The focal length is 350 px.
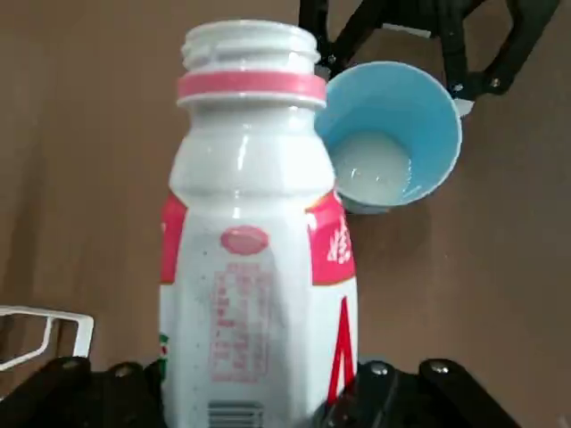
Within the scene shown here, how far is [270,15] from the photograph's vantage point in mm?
284

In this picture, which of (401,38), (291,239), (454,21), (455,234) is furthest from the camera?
(401,38)

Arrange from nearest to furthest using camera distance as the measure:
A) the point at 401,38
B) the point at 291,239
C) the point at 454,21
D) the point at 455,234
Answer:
the point at 291,239, the point at 454,21, the point at 455,234, the point at 401,38

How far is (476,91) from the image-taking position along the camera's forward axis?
218 millimetres

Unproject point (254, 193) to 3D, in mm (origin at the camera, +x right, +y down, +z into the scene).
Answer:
(-8, -6, 84)

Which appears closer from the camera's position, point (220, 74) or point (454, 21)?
point (220, 74)

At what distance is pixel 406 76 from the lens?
0.606ft

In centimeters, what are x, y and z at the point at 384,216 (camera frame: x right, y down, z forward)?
(7.0, -0.2, 24.8)

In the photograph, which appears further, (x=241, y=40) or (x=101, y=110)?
(x=101, y=110)

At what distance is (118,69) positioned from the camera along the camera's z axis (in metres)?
0.292

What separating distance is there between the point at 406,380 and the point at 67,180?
29.0cm

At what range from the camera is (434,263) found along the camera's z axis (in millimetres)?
240

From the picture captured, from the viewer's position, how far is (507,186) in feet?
0.796

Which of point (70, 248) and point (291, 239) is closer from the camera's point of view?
point (291, 239)

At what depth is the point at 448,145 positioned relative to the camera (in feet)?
0.607

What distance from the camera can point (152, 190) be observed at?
27.1cm

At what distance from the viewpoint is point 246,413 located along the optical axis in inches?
3.37

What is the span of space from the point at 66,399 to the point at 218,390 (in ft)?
0.139

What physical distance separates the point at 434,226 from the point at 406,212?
0.021 m

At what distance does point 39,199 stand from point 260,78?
277 millimetres

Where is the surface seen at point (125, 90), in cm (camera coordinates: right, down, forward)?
(-13.6, -10.8, 28.8)

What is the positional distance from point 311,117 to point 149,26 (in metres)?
0.273

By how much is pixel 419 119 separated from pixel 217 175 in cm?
16.2
